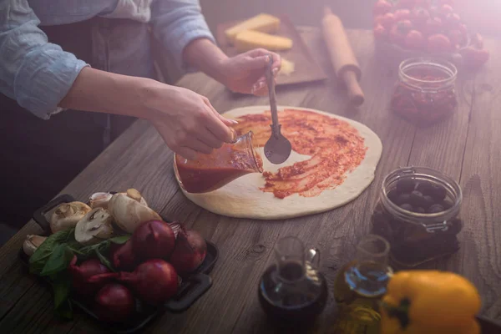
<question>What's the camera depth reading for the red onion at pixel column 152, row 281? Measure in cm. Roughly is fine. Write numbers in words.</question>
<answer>Eighty-five centimetres.</answer>
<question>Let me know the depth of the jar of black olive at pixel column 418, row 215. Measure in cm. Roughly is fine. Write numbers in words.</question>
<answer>Eighty-eight centimetres.</answer>
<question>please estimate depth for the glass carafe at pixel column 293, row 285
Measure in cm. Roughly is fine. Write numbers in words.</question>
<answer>Eighty-two centimetres.</answer>
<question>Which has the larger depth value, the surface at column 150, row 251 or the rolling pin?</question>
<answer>The rolling pin.</answer>
